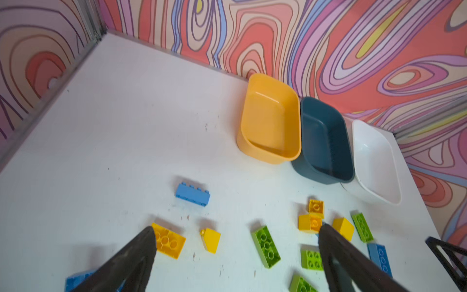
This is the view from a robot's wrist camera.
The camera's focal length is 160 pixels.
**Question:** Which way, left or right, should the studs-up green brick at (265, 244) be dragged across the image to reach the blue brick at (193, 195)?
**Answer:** Left.

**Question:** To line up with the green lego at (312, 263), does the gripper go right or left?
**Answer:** Right.

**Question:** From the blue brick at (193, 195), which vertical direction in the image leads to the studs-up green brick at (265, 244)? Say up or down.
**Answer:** Down.

